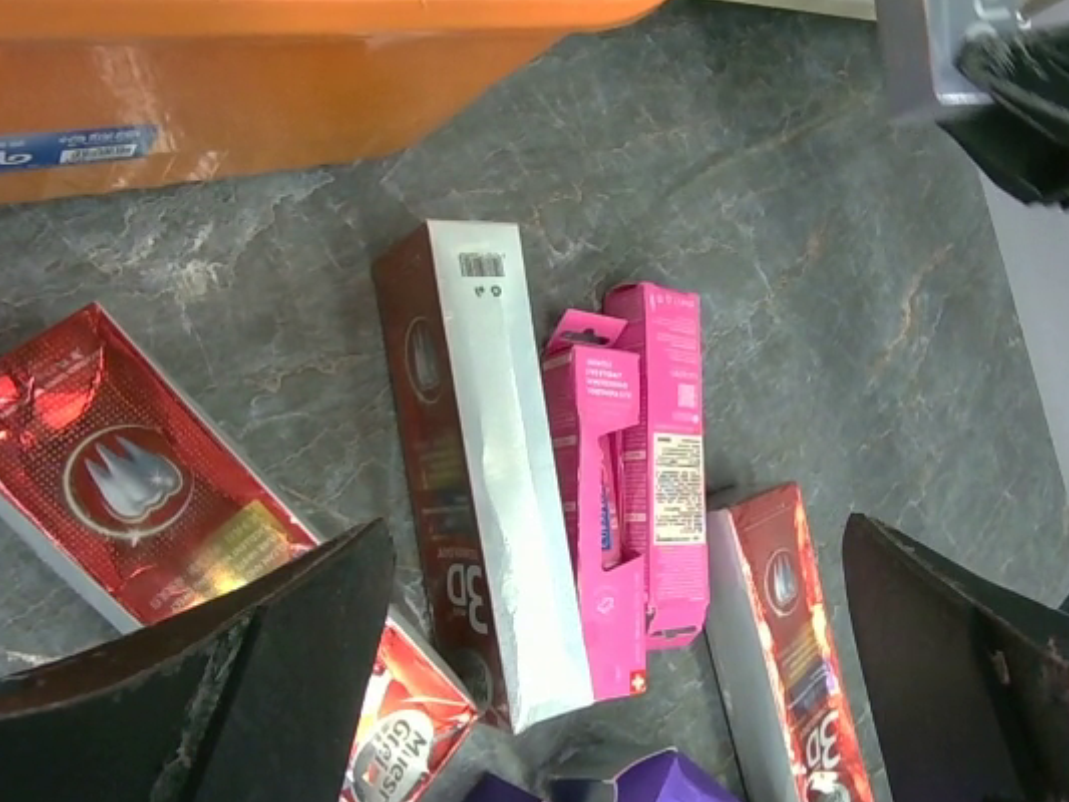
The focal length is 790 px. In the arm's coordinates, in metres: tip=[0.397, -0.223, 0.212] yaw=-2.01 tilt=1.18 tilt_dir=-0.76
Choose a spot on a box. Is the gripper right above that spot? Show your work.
Box: pixel (450, 285)
Spot straight below the gripper: (314, 567)
Error right in the image ≈ 0.025 m
Error up in the image ≈ 0.102 m
Image right, in the arm's axes = (cos(yaw), sin(yaw)) = (cos(-2.01), sin(-2.01)) = (-0.425, -0.905)
Image up, in the arm's axes = (-sin(yaw), cos(yaw)) = (0.905, -0.425)
Move = error right × image right + error up × image up = 0.025 × (-0.425, -0.905) + 0.102 × (0.905, -0.425) = (0.082, -0.066) m
Goal = tip + move = (0.397, -0.223) + (0.082, -0.066) = (0.479, -0.289) m
Distance to move = √(0.082² + (-0.066)²) = 0.105 m
Lined up (within 0.02 m)? 0.105 ≥ 0.02, so no
